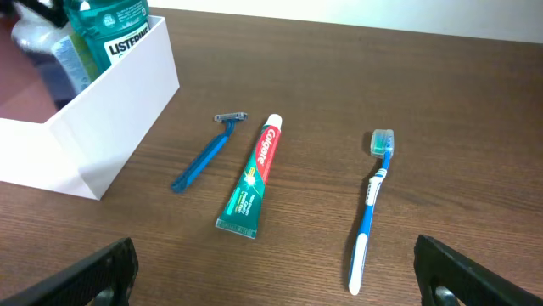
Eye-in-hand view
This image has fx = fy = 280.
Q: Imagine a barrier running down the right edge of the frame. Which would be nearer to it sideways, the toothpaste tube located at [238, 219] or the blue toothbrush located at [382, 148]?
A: the blue toothbrush
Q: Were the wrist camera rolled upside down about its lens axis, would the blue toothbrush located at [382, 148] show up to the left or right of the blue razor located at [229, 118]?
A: left
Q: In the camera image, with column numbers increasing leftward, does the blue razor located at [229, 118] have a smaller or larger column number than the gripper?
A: larger
